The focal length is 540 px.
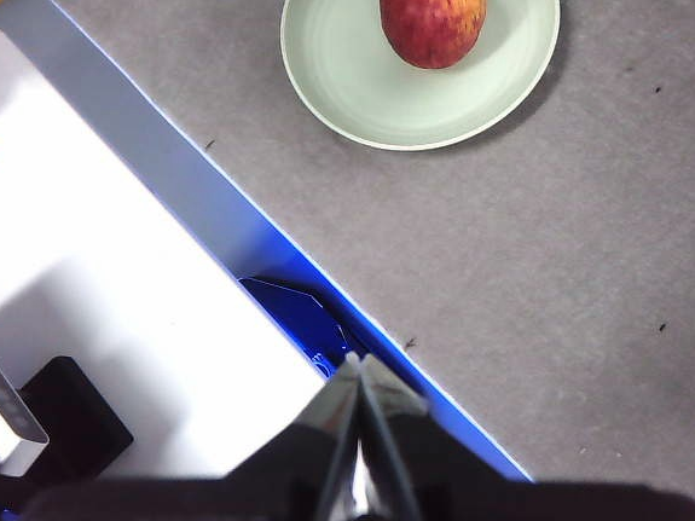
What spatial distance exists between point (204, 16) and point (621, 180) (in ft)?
1.145

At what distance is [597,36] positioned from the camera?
1.301 ft

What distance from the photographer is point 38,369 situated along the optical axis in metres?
0.418

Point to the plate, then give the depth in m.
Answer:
(352, 81), 0.423 m

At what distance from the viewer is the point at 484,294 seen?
37.5cm

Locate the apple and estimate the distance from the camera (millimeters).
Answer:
[433,19], 349 millimeters

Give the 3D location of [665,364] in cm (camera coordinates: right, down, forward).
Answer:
(20.4, 6.7, 34.6)

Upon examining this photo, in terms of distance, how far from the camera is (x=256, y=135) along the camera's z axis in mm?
428

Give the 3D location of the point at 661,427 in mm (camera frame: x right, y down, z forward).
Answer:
(198, 105, 339)

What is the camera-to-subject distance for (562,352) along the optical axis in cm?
35.8

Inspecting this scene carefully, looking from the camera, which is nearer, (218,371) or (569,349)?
(569,349)

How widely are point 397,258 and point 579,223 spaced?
12.8cm

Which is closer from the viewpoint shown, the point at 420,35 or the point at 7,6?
the point at 420,35

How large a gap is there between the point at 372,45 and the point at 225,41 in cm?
12.1

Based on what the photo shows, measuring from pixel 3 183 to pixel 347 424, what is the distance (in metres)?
0.460

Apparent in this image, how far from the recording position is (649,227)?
0.364 meters

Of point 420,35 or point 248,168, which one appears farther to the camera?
point 248,168

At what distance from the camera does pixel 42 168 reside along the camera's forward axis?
452 mm

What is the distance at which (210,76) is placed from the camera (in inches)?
17.50
